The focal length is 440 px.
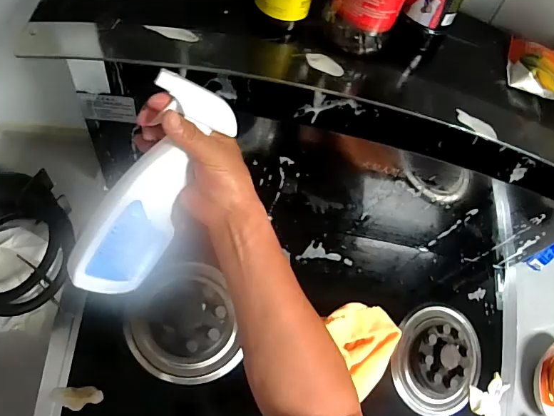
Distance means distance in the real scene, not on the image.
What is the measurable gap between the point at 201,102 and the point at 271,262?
0.167 metres

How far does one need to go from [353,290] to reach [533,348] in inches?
19.81

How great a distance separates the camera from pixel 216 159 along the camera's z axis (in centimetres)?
40.2

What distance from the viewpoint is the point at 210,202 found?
420 millimetres

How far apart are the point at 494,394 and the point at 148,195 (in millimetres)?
804

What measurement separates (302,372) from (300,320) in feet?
0.163

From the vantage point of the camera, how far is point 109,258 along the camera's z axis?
1.470 feet

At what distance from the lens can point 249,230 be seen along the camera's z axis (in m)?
0.428

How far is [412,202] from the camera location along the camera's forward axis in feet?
2.958

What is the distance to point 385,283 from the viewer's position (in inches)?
33.24

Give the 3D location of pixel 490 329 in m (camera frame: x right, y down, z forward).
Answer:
(0.489, 0.243, 0.862)

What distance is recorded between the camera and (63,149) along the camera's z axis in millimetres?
799

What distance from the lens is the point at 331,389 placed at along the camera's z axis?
0.396 meters

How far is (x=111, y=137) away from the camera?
25.94 inches

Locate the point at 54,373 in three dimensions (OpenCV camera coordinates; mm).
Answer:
(-371, 282, 636)

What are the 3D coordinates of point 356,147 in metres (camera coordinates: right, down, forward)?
(0.181, -0.135, 0.968)

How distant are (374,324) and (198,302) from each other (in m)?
0.329
